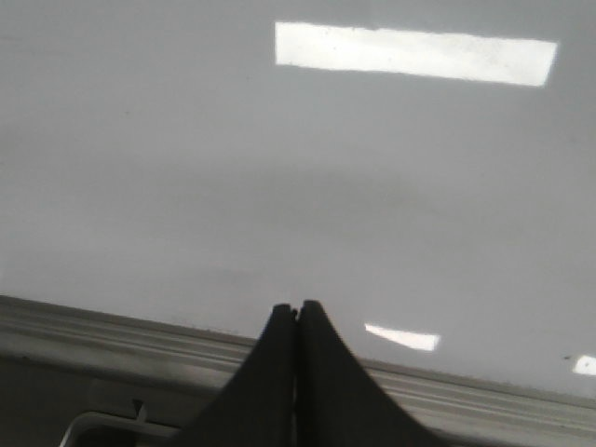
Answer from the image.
> Depth estimate for the board at 186,140, please. I need it in m. Use a full sentence.
Looking through the camera, the board at 186,140 is about 0.165 meters away.
> Depth reading at point 237,30 in m? Use a full sentence.
In camera coordinates, point 237,30 has a depth of 0.168 meters.
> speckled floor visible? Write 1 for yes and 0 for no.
0
